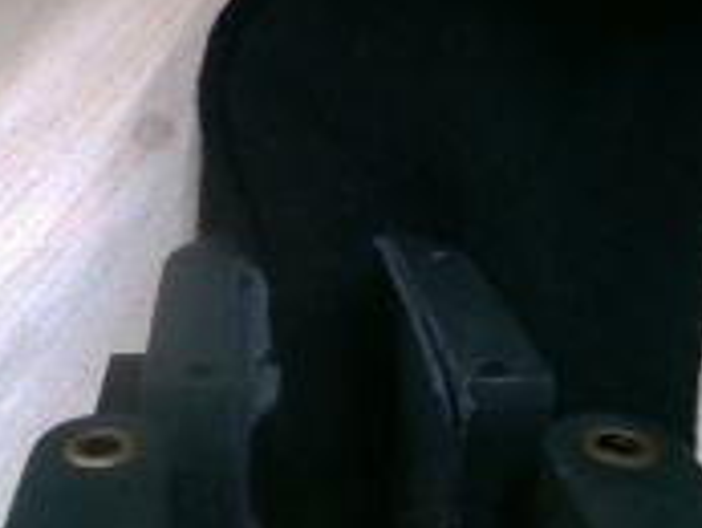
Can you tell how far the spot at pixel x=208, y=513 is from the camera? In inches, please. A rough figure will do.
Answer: ~3 in.
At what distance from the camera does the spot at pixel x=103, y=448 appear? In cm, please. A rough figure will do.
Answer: ~7 cm.
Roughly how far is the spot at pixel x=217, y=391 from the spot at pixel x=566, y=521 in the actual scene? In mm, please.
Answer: ~27 mm.
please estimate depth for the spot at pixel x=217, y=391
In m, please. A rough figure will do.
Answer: ~0.07 m.
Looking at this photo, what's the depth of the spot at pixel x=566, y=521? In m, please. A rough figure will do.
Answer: ~0.06 m.
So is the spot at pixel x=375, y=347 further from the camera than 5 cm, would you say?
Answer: Yes.
